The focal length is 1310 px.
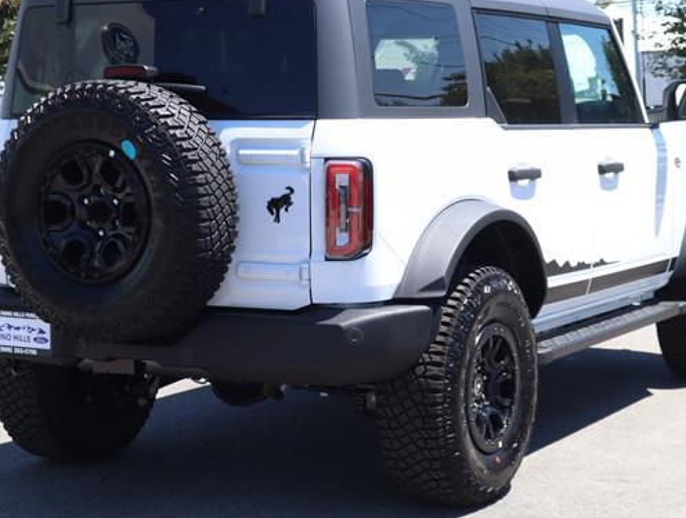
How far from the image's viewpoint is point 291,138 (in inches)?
185

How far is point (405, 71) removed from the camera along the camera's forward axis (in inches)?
201

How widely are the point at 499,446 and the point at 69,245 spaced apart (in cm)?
186

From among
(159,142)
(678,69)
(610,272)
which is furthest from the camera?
(678,69)

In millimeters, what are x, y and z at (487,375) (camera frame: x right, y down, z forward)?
(579, 466, 5236)

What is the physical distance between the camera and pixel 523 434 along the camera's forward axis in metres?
5.36

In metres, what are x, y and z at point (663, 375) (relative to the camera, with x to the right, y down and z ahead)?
(1.93, 0.70, 7.88)

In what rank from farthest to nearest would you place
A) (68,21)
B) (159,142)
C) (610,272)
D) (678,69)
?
(678,69)
(610,272)
(68,21)
(159,142)

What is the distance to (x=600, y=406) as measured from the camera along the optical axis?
22.9 ft

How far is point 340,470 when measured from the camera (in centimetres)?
577

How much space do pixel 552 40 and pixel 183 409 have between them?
2777 mm

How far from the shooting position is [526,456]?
5920mm

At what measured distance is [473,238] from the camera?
5.18 m

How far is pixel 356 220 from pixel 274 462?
67.8 inches

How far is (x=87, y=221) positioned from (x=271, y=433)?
84.1 inches

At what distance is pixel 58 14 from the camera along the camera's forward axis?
540cm

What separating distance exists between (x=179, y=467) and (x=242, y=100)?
6.11 feet

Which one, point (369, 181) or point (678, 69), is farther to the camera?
point (678, 69)

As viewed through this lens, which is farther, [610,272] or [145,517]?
[610,272]

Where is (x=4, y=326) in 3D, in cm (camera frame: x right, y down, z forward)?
(-134, 27, 518)

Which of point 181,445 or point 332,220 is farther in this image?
point 181,445

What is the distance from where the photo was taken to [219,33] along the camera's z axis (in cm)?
502

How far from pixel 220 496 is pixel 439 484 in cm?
99
